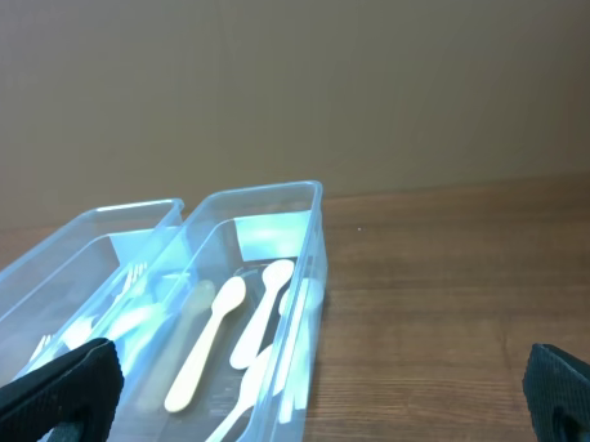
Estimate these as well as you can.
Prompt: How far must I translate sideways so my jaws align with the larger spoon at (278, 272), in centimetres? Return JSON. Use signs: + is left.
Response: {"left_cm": 5.0}

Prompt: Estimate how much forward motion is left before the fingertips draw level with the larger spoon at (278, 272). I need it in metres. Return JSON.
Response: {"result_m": 0.319}

